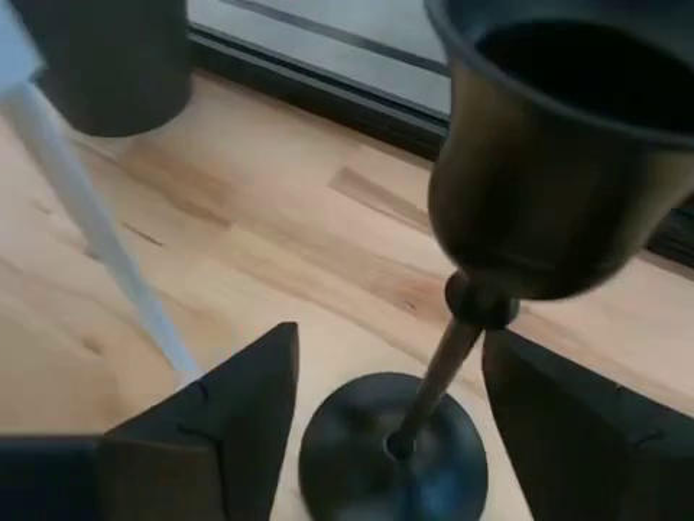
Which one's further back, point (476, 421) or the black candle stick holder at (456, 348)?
Of point (476, 421) and the black candle stick holder at (456, 348), the more remote from the camera is point (476, 421).
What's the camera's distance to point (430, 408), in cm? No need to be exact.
In camera coordinates, point (430, 408) has a depth of 11 cm.
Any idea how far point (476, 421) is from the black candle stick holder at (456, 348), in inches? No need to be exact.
The estimated distance from the black candle stick holder at (456, 348) to point (476, 421) is 5 in.
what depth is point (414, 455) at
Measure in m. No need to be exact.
Relative to the camera, point (414, 455) sits at a depth of 0.16 m.
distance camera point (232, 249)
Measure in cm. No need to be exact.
The distance between the lens and point (232, 249) is 23 cm.
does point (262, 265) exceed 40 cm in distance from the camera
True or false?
false
